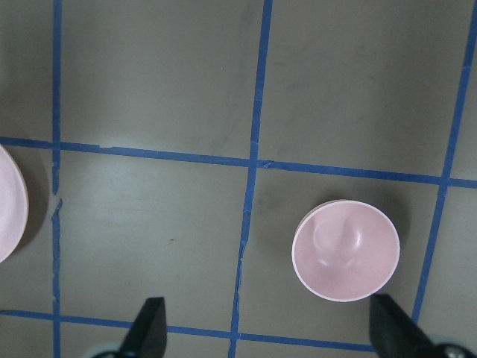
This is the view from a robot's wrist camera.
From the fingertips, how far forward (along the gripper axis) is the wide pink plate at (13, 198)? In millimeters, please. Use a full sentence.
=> Only counting the approach direction, the wide pink plate at (13, 198) is forward of the fingertip plane by 275mm.
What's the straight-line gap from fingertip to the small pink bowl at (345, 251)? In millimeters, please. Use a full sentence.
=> Distance from the claw tips to the small pink bowl at (345, 251) is estimated at 310mm.
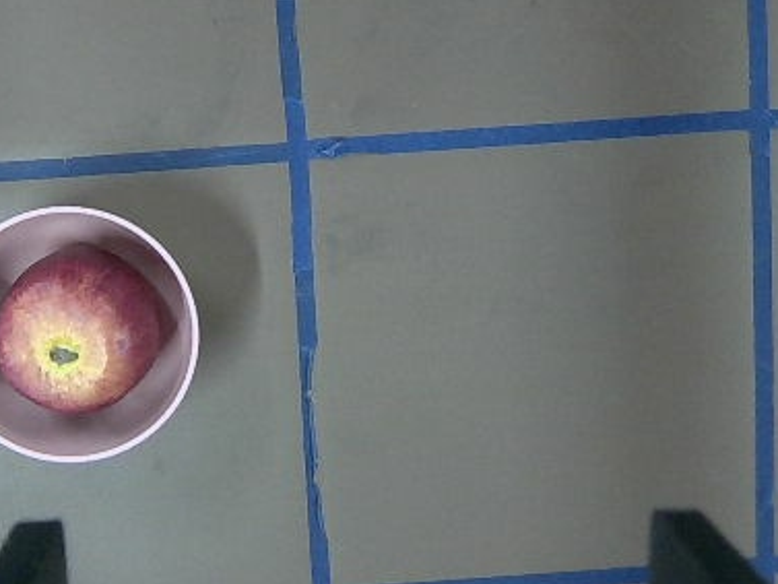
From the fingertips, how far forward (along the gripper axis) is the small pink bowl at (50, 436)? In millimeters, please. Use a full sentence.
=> Only counting the approach direction, the small pink bowl at (50, 436) is forward of the fingertip plane by 299mm.
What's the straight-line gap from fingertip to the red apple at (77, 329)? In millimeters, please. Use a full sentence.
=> Distance from the claw tips to the red apple at (77, 329) is estimated at 307mm.
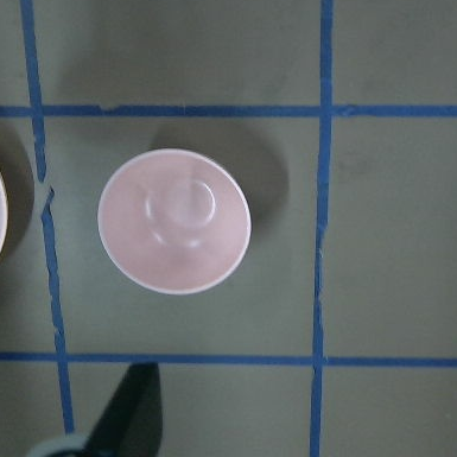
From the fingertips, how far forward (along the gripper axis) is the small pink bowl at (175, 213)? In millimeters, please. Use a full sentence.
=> Only counting the approach direction, the small pink bowl at (175, 213) is forward of the fingertip plane by 326mm.
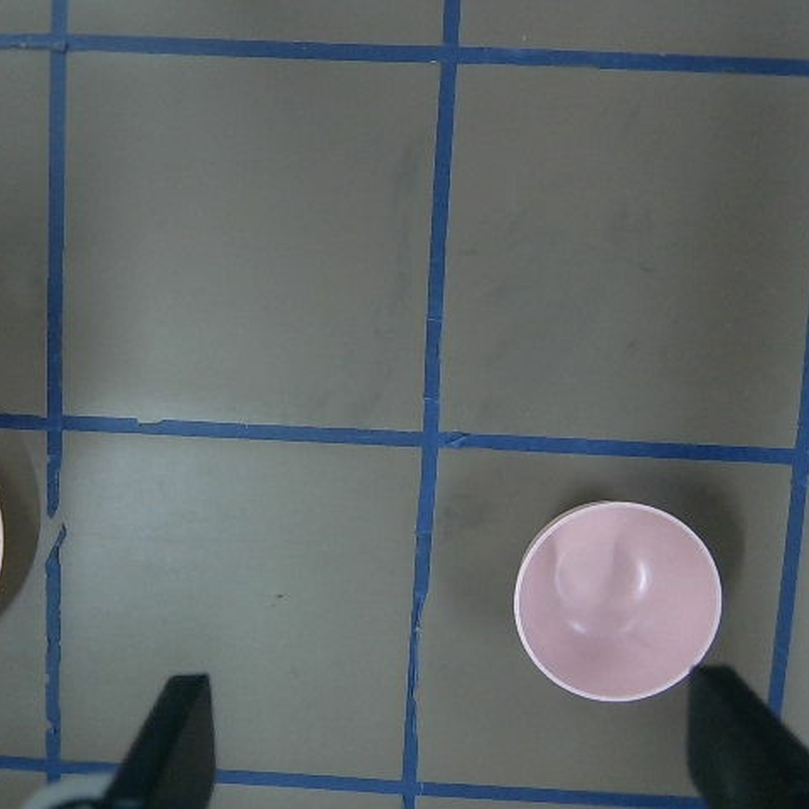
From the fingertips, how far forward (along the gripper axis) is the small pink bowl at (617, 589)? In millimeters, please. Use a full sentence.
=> Only counting the approach direction, the small pink bowl at (617, 589) is forward of the fingertip plane by 341mm.
